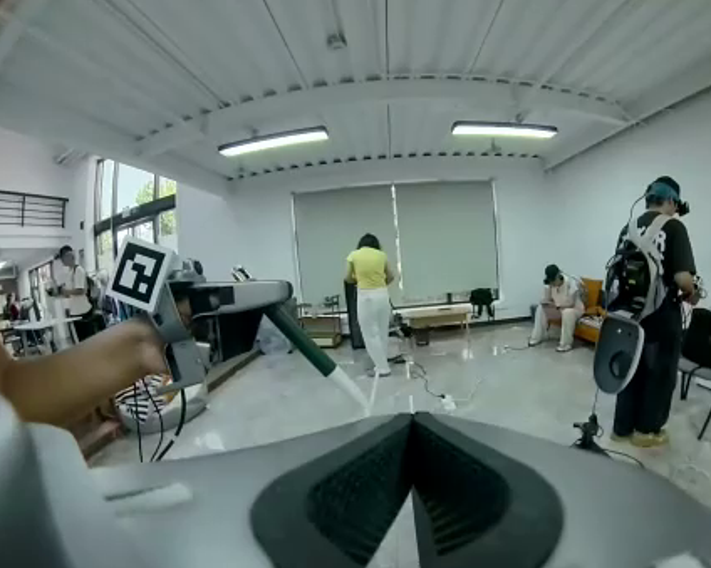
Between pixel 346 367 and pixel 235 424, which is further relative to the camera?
pixel 346 367

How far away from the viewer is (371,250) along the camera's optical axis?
8.583ft

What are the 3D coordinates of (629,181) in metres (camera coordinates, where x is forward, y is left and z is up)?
(1.838, -3.256, 1.318)

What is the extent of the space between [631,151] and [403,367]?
3974 mm

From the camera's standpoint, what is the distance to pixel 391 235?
4238mm

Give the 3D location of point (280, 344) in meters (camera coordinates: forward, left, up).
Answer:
(3.949, 1.180, -0.931)

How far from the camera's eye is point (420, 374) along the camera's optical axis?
267.0 cm

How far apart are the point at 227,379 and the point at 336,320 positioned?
1.821 meters

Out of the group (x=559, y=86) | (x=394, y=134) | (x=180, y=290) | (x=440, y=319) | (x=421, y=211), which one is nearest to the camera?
(x=180, y=290)

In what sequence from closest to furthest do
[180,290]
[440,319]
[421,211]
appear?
[180,290] → [440,319] → [421,211]

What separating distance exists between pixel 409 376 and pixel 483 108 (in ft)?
10.495

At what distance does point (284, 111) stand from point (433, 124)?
1806 mm

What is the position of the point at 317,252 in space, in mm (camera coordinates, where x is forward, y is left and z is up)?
(4450, 660, 550)

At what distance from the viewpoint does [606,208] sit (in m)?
2.316

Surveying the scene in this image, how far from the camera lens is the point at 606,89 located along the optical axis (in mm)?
1391

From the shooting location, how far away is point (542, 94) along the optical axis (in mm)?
1727

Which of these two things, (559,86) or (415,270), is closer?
(559,86)

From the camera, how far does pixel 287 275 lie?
14.780 feet

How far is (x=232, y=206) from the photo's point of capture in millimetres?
4528

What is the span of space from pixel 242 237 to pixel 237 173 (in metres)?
1.109

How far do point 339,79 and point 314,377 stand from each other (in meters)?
3.149

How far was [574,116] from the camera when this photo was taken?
202.6cm
